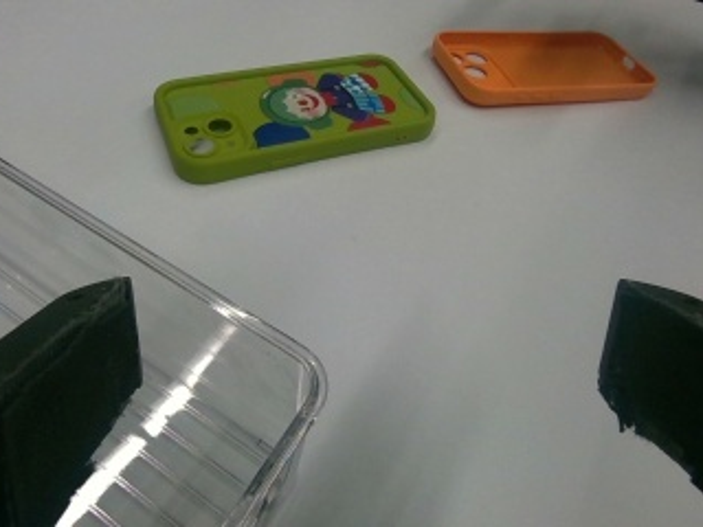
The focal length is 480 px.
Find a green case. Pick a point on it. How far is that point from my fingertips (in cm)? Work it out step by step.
Where the fingertips would meet: pixel (370, 290), depth ≈ 11.2 cm
Green case: pixel (251, 121), depth ≈ 25.2 cm
Ahead = object depth − fingertip depth = 25.2 − 11.2 = 14.0 cm
Right of the fingertips ≈ -5.0 cm
Down from the fingertips ≈ -8.1 cm
Total distance = √(ahead² + right² + down²) = √(14.0² + (-5.0)² + (-8.1)²) = 16.9 cm
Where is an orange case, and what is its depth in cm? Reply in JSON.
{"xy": [506, 66], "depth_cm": 33.5}
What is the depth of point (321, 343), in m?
0.188
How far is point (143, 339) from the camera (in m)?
0.180
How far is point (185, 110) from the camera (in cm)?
25.2
